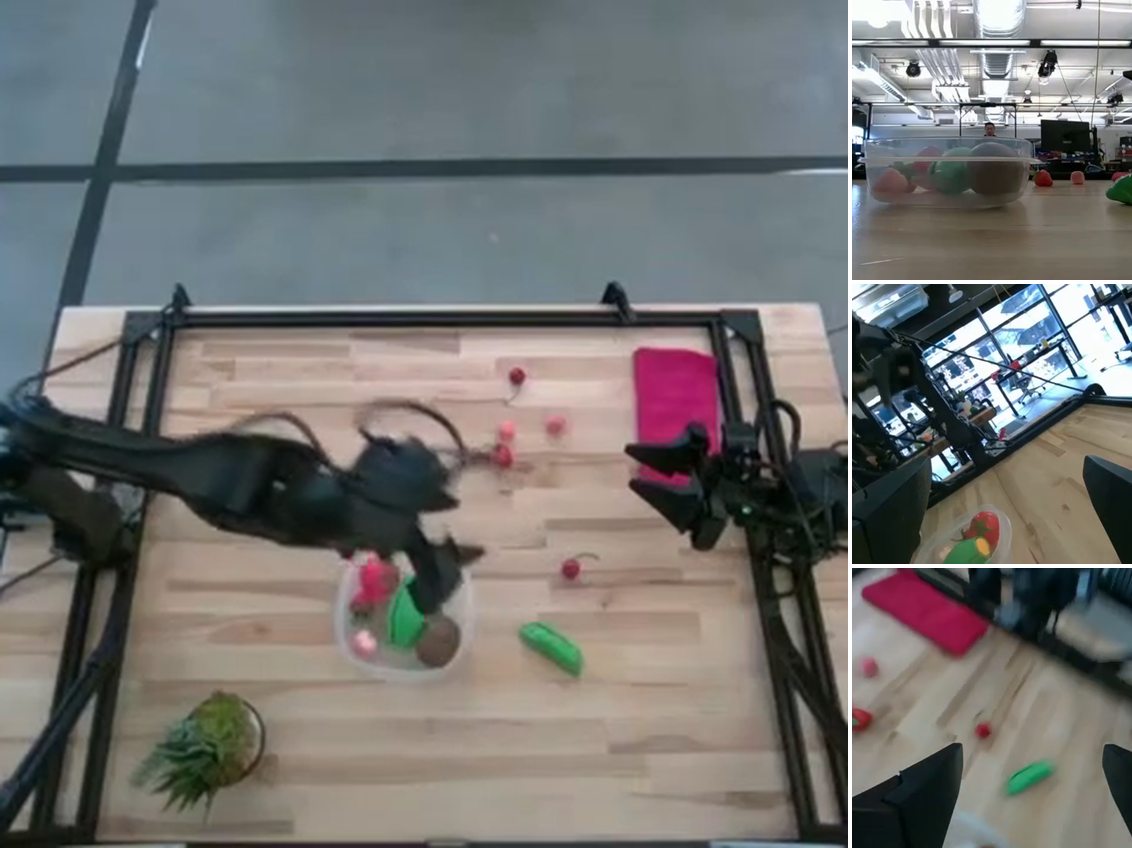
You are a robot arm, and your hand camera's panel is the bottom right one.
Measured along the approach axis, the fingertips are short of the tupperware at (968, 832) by 0.17 m.
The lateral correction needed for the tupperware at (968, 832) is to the left.
